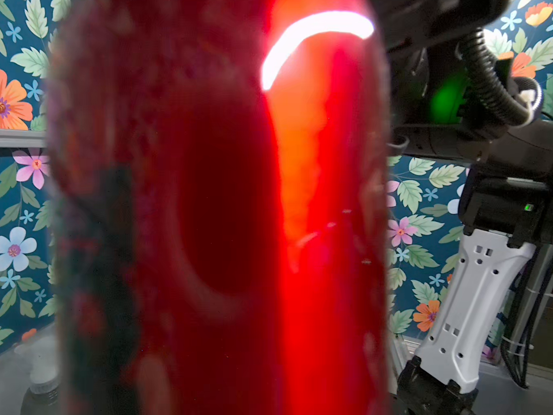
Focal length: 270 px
What's the distance from my viewpoint to pixel (x=472, y=276) in millimeters?
Somewhere near 385 mm.
What's the distance from my viewpoint to pixel (x=27, y=35) in millimeters?
Somewhere near 459 mm.
What's the distance from my viewpoint to pixel (x=3, y=388) in millimeters?
Somewhere near 395 mm.
What's the distance from my viewpoint to pixel (x=437, y=362) in millimeters?
Somewhere near 400 mm.
What's the distance from my viewpoint to pixel (x=459, y=381) in millimeters?
Somewhere near 383 mm.
What's the distance from my viewpoint to pixel (x=39, y=277) in millimeters?
Somewhere near 551 mm.
